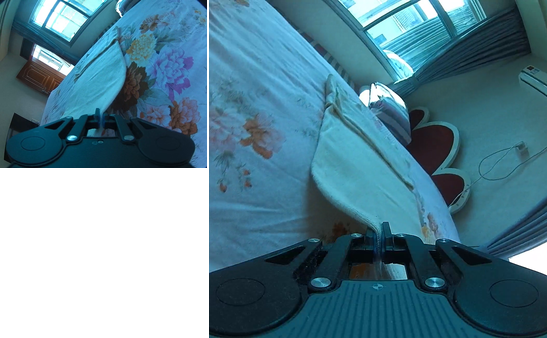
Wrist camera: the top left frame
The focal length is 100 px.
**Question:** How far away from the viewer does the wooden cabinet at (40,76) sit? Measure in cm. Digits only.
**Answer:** 242.3

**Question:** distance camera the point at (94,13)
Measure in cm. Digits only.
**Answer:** 156.4

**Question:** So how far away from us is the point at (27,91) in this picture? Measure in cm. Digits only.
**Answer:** 204.9

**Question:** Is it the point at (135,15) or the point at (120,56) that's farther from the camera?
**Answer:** point at (135,15)

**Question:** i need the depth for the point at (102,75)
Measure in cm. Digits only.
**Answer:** 34.1

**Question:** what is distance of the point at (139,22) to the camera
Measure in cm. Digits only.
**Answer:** 31.0

